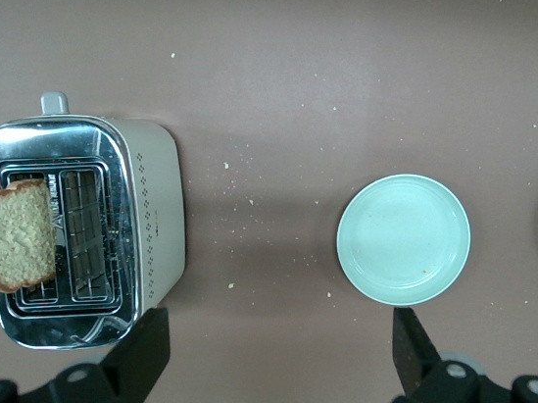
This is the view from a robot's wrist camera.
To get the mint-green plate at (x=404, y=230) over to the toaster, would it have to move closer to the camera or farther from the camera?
closer
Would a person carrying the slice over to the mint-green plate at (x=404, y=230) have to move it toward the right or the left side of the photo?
right
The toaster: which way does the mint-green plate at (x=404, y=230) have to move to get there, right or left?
left
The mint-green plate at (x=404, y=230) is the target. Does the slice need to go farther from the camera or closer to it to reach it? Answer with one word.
farther
